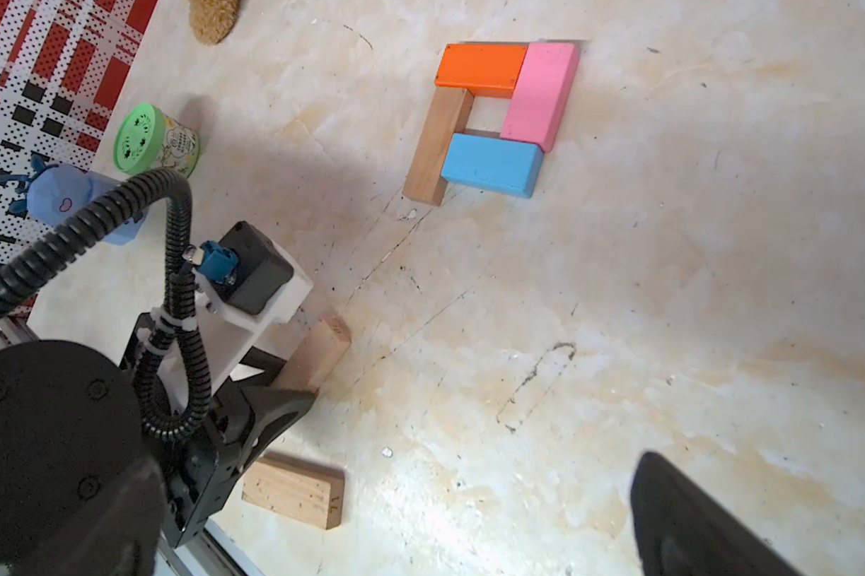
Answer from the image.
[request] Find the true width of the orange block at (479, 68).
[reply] 3.3 centimeters
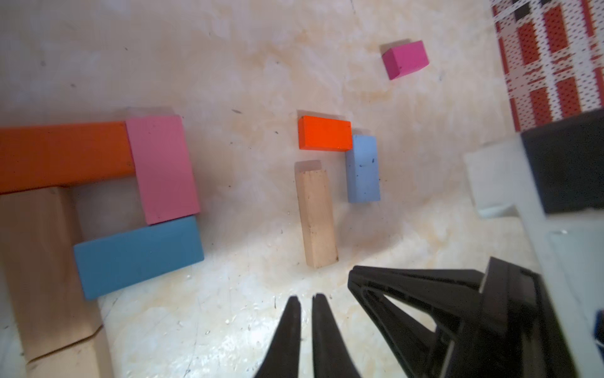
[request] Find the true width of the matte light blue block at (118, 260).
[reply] 2.7 centimeters
